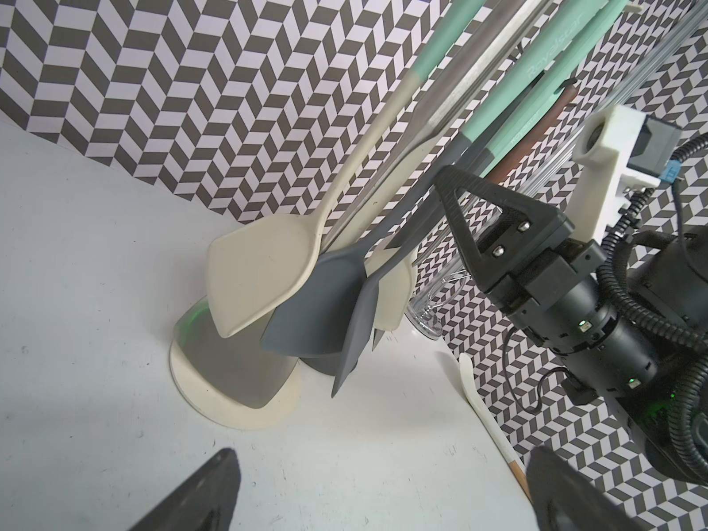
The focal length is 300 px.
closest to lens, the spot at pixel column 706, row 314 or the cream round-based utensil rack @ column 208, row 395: the spot at pixel column 706, row 314
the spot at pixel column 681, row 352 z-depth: 19.6 cm
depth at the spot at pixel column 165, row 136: 42.6 cm
